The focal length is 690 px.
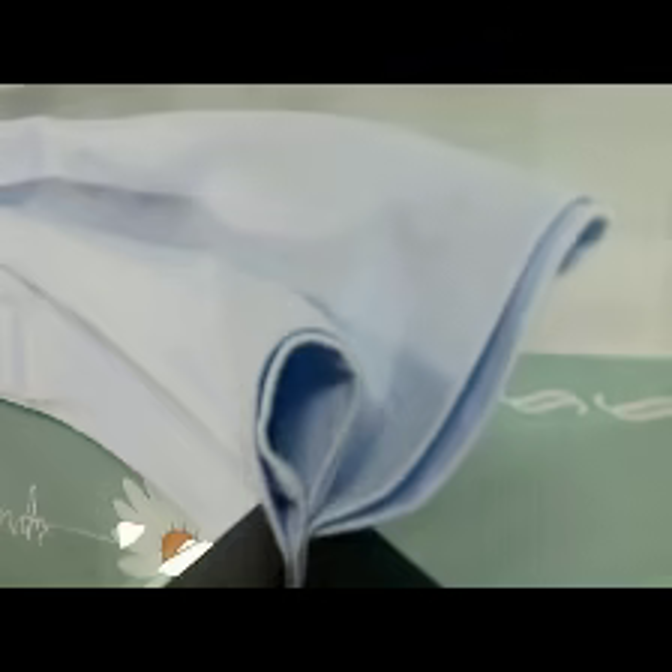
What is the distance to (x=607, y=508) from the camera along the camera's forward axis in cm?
25.5

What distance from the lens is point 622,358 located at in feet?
0.787

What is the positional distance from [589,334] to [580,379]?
17 mm

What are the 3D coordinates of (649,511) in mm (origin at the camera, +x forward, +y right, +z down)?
(248, 128, 50)

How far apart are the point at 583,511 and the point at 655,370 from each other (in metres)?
0.060

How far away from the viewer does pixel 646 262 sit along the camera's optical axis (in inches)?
8.85

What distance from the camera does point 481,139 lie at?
24.7cm

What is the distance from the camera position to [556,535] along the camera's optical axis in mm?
267

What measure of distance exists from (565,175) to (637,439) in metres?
0.095

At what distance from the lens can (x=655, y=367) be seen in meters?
0.235

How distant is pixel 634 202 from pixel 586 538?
0.125 meters

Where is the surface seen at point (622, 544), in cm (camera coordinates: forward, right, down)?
(25.6, 12.3, 6.4)

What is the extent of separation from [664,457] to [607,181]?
0.319 feet

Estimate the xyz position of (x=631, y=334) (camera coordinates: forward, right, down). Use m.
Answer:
(0.236, 0.116, -0.013)

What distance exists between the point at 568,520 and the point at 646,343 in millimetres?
74

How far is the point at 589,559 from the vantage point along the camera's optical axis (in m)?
0.263

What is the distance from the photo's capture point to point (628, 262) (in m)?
0.229

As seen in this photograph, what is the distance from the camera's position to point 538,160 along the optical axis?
0.234m
